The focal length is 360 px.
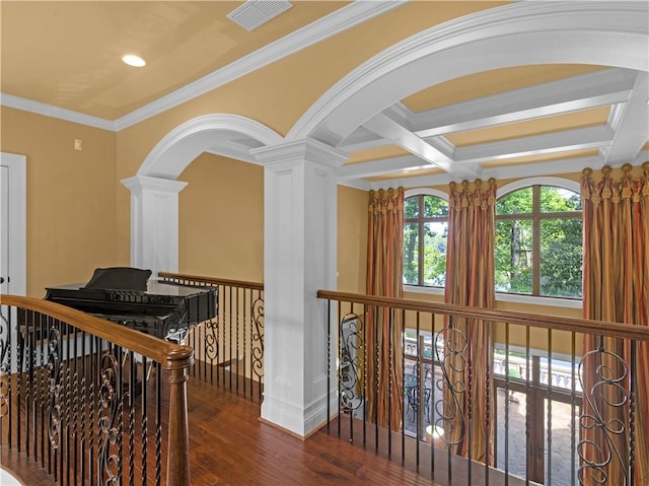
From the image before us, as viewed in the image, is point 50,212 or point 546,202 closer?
point 50,212

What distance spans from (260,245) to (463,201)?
11.7ft

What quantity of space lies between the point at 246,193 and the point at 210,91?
2157 millimetres

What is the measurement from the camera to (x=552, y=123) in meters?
4.04

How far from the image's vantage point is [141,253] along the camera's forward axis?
416 centimetres

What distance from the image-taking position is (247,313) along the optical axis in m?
5.17

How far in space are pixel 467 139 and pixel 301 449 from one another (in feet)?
13.4

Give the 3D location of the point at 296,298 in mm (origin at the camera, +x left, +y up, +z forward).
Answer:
(205, -410, 2650)

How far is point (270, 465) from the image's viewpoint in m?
2.22

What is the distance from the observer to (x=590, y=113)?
370cm

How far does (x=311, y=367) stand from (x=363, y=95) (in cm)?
195

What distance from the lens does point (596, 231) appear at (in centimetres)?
503

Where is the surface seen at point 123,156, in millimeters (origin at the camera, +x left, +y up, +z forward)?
(2427, 1039, 4348)

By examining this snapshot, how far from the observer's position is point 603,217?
499 centimetres

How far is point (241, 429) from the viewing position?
2.62 metres

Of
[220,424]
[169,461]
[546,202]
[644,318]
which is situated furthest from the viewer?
[546,202]

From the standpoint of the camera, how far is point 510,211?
20.6 ft

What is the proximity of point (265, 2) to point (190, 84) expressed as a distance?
142cm

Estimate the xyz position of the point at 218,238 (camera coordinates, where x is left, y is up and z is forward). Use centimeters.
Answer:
(146, 6, 497)

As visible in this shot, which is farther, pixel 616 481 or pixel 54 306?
pixel 616 481

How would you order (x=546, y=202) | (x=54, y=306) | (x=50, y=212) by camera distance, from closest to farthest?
(x=54, y=306), (x=50, y=212), (x=546, y=202)

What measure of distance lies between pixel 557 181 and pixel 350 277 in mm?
3888

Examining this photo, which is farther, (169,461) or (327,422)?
(327,422)
